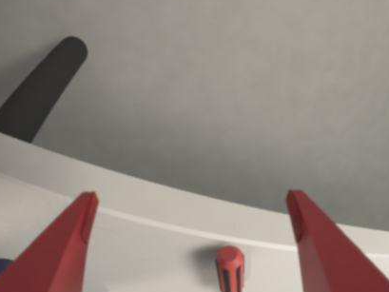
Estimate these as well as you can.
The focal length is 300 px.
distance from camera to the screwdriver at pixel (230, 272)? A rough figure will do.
roughly 16 centimeters

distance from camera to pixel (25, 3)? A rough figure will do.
roughly 65 centimeters

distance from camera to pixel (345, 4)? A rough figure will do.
roughly 66 centimeters

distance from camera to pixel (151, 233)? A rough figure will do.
roughly 16 centimeters

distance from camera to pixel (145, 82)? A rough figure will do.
roughly 82 centimeters

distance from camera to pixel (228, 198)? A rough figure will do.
roughly 116 centimeters

